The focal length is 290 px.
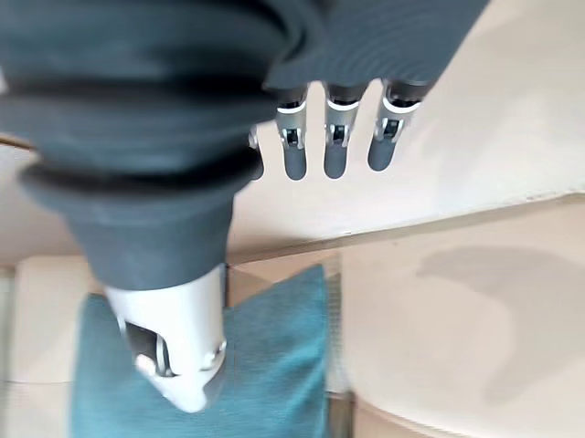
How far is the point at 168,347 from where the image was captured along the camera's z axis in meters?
0.063

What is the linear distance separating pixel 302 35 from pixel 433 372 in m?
0.287

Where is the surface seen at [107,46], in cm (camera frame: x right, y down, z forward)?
(-2.3, -2.5, 3.8)

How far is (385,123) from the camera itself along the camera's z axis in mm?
129

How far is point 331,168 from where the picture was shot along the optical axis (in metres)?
0.200

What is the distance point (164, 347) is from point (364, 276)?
0.893 ft

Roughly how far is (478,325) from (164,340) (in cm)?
25.8

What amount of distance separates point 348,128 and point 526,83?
0.101 m

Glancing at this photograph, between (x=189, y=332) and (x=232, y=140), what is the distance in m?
0.042

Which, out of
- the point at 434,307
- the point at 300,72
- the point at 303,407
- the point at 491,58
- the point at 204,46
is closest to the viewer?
the point at 204,46

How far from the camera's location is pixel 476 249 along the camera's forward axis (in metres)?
0.238

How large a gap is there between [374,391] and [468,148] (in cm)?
23.9

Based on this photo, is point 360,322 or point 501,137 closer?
point 501,137

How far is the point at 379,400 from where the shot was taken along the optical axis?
0.287 metres

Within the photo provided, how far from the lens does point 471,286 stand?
240mm

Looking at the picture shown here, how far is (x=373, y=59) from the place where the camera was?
2.58 inches

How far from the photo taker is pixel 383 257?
0.968ft

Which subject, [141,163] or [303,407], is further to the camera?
[303,407]

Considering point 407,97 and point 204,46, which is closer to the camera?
point 204,46

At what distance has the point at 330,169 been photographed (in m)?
0.201

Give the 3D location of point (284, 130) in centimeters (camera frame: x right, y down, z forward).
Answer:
(0.2, -5.7, 15.7)

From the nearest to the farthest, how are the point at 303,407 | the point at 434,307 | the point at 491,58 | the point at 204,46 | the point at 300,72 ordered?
the point at 204,46, the point at 300,72, the point at 491,58, the point at 434,307, the point at 303,407

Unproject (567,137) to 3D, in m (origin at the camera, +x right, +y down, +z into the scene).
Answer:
(0.175, -0.059, 0.174)
